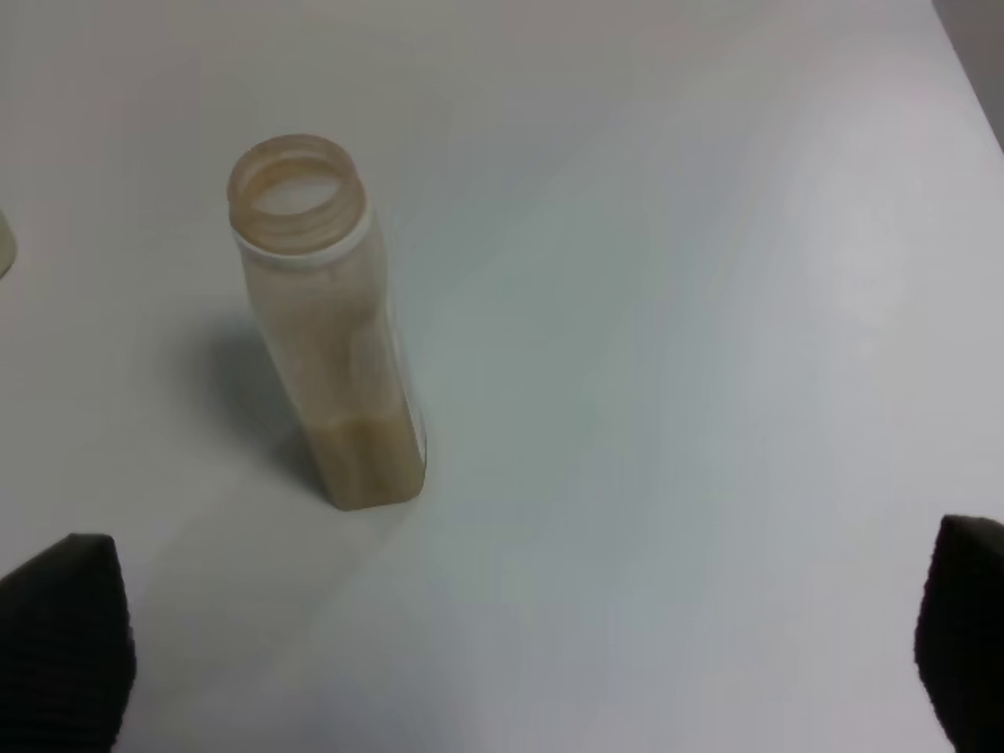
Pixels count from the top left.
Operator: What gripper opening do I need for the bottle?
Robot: Around 40 mm
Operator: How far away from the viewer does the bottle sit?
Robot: Around 285 mm
